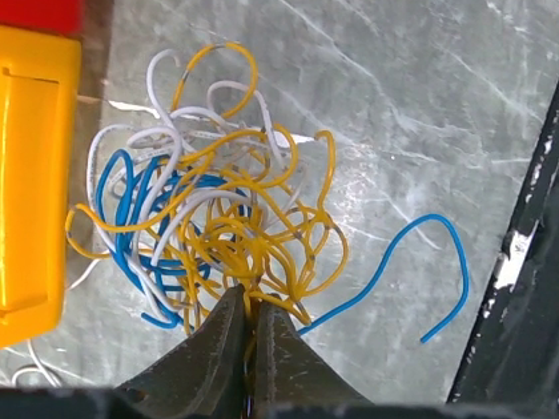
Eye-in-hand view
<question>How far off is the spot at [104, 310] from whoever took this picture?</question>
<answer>around 25.2 cm</answer>
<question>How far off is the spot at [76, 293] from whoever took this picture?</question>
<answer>around 24.8 cm</answer>
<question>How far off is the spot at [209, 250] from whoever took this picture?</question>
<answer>around 16.1 cm</answer>
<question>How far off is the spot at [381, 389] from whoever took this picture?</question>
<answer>around 27.2 cm</answer>
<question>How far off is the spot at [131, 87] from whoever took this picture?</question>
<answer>around 22.4 cm</answer>
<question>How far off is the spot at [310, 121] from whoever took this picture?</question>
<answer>around 23.2 cm</answer>
